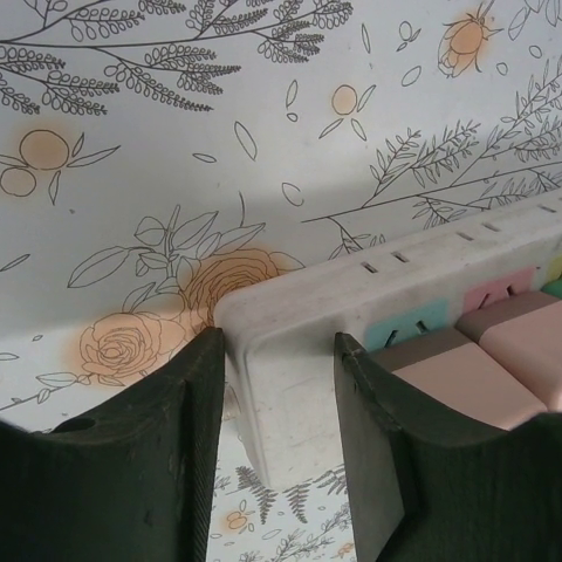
Fingertips to the duller pink cube at (431,353), what's the distance (millimeters)?
51
